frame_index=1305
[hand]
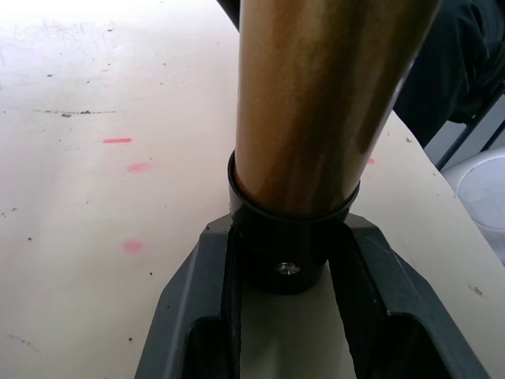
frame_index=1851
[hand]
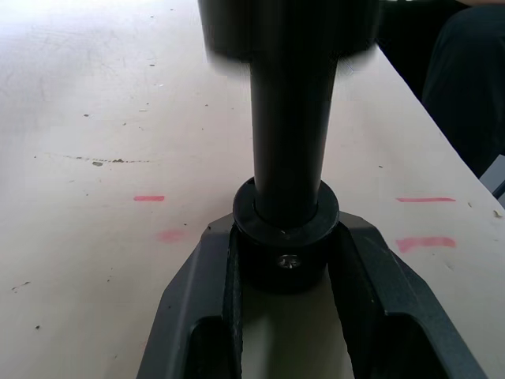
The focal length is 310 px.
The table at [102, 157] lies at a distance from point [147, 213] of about 1.6 inches.
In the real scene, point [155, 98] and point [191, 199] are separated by 3.0 inches, point to point.
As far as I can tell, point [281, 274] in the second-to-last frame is 3.1 inches from the camera.
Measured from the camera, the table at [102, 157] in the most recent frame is 5.2 inches away.
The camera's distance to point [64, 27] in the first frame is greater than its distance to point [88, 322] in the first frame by 4.5 inches.
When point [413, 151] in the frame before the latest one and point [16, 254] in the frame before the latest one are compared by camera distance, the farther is point [413, 151] in the frame before the latest one.
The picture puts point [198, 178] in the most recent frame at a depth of 4.9 inches.
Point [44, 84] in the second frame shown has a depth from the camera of 6.8 inches.
